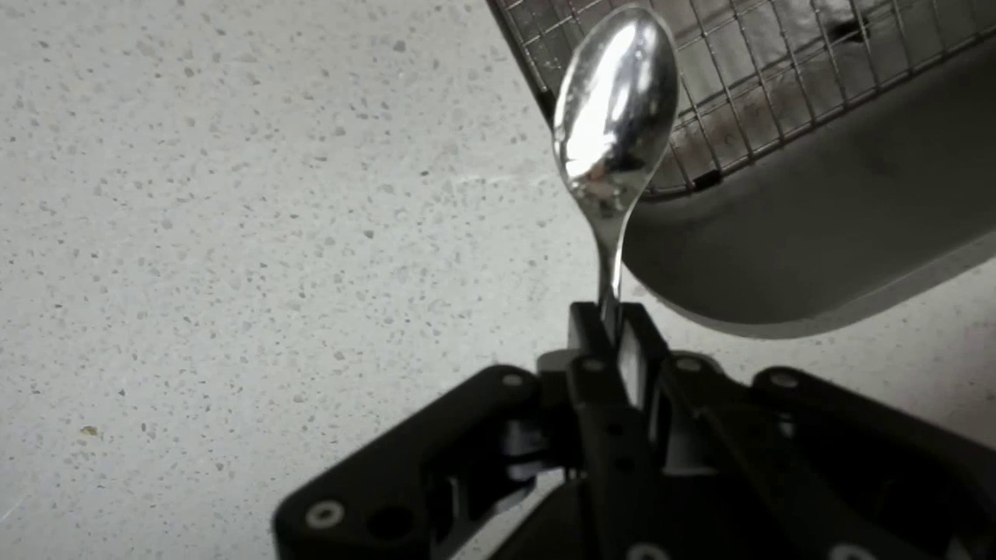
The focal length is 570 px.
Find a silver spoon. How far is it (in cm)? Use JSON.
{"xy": [618, 102], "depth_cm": 15.2}
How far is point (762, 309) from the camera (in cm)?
30.0
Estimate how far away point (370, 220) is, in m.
0.241
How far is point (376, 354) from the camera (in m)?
0.263
